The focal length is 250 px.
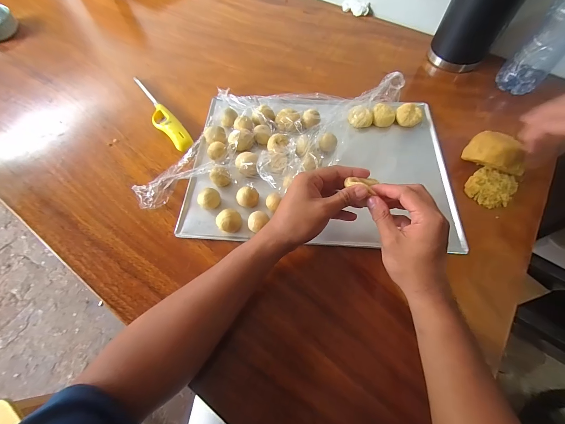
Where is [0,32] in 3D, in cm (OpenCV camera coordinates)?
(-78.4, -49.9, 69.1)

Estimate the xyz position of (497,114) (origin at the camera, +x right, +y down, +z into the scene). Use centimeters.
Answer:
(44.3, -20.1, 51.3)

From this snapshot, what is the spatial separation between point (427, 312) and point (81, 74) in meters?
0.84

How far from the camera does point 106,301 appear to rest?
35.9cm

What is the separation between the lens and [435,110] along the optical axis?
53.8 centimetres

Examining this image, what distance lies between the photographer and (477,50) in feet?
1.78

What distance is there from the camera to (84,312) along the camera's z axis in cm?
110.7

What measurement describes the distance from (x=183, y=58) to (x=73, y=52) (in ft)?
0.98

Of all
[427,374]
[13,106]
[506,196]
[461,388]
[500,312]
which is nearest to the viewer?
[461,388]

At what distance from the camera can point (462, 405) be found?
0.24 m

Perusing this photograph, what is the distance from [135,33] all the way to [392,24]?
849 mm

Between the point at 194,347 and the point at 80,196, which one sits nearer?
the point at 194,347

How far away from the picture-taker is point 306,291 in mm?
363

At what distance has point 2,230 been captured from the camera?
1342 millimetres

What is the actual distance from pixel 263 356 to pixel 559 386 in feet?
4.20

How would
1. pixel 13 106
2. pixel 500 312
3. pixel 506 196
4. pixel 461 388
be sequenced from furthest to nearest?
pixel 13 106 → pixel 506 196 → pixel 500 312 → pixel 461 388

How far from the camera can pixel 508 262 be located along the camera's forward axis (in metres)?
0.37

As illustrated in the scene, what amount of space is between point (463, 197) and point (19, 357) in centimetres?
166.3

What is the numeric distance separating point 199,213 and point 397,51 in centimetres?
63.1

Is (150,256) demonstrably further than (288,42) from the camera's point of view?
No

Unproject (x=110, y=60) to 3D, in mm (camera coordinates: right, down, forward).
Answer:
(-443, -392, 643)

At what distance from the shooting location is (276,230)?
30.2 cm
